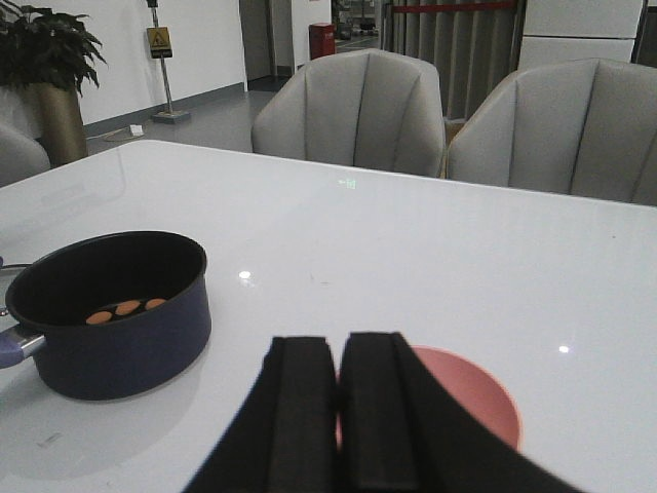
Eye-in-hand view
Prompt: Checking: how far is the spot at (511, 134) from my camera right now?
Response: about 108.9 cm

Prompt: At what distance from the camera does the spot at (116, 268) appear?
Response: about 55.6 cm

Prompt: Estimate how far from the lens the spot at (448, 408) is.
Response: about 8.4 cm

Prompt: Depth reading at the spot at (351, 93)?
Response: about 125.9 cm

Prompt: Which sits in front relative to the camera, the spot at (391, 154) or the spot at (194, 320)?
Response: the spot at (194, 320)

Prompt: Length of the straight line joining the spot at (511, 134) and the spot at (448, 408)?
Response: about 110.2 cm

